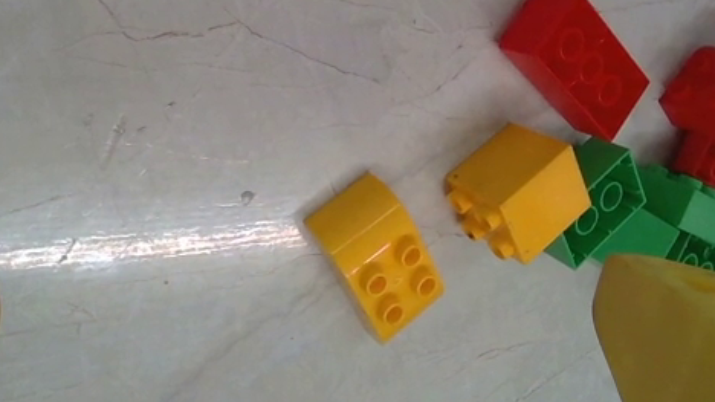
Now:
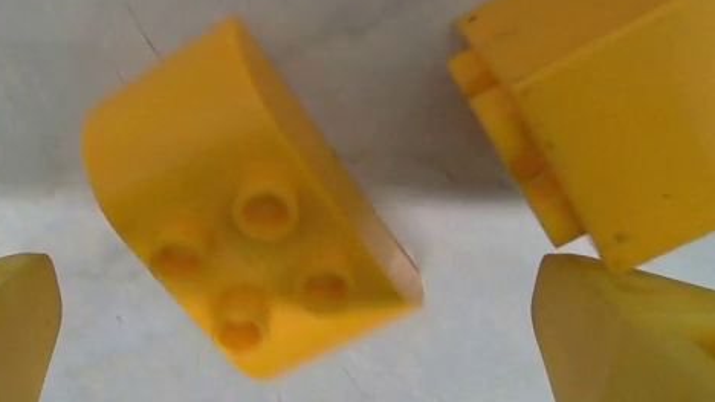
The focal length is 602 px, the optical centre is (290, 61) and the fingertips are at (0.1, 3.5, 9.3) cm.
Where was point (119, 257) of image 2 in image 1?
[299, 301]
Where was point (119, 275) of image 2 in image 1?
[296, 312]
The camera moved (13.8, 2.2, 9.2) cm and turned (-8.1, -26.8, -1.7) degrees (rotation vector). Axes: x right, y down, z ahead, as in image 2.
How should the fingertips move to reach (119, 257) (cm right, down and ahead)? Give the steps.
In image 1: (299, 301)
Lens distortion: small
Without the rotation = (299, 301) rotated by (8.1, 26.8, 1.7) degrees = (591, 233)
Disparity in x = 591 - 119 = 472 px
Pixels from centre = 591 - 290 = 301 px
Depth = (focal length · move right - pixels from centre · move ahead) / disparity = (602 · 13.8 - 301 · 9.2) / 472 = (8307.6 - 2769.2) / 472 = 5538.4 / 472 = 11.7 cm
Right of the camera = (x - centre x) · depth / focal length = (119 - 290) · 11.7 / 602 = -3.3 cm
Down from the camera = (y - centre y) · depth / focal length = (257 - 61) · 11.7 / 602 = 3.8 cm
From the fingertips = (right, down, depth) - fingertips = (-3.3, 3.8, 11.7) - (0.1, 3.5, 9.3) = (-3.4, 0.3, 2.4) cm
Would the fingertips close on that exact spot? no
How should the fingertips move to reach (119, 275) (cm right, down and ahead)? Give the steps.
In image 1: (296, 312)
Lens distortion: small
Without the rotation = (296, 312) rotated by (8.1, 26.8, 1.7) degrees = (586, 243)
Disparity in x = 586 - 119 = 467 px
Pixels from centre = 586 - 290 = 296 px
Depth = (focal length · move right - pixels from centre · move ahead) / disparity = (602 · 13.8 - 296 · 9.2) / 467 = (8307.6 - 2723.2) / 467 = 5584.4 / 467 = 12.0 cm
Right of the camera = (x - centre x) · depth / focal length = (119 - 290) · 12.0 / 602 = -3.4 cm
Down from the camera = (y - centre y) · depth / focal length = (275 - 61) · 12.0 / 602 = 4.3 cm
From the fingertips = (right, down, depth) - fingertips = (-3.4, 4.3, 12.0) - (0.1, 3.5, 9.3) = (-3.5, 0.8, 2.7) cm
Would the fingertips close on that exact spot? no
